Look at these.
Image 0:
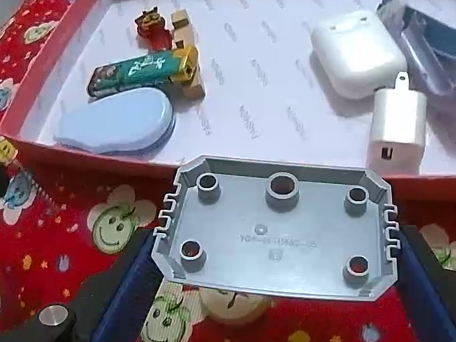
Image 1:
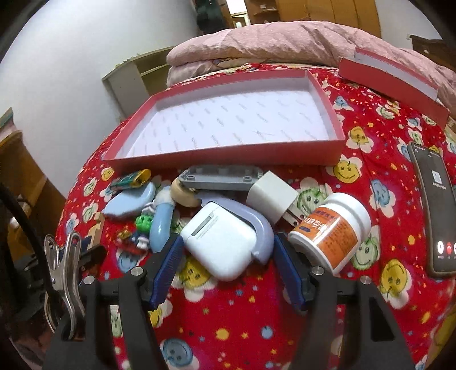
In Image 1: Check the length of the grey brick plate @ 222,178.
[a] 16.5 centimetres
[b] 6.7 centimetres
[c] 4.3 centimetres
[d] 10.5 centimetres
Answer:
[b] 6.7 centimetres
